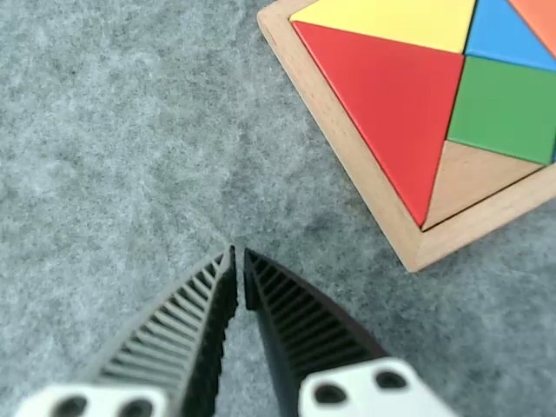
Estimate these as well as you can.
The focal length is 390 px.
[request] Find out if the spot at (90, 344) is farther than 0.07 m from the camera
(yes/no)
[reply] yes
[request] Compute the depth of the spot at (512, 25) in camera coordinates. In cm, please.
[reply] about 15.1 cm
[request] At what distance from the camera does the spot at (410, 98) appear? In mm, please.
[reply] about 150 mm
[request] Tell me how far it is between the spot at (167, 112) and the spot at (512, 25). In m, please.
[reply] about 0.143 m
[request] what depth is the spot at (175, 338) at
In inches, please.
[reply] about 3.4 in
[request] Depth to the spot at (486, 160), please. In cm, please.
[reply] about 14.3 cm
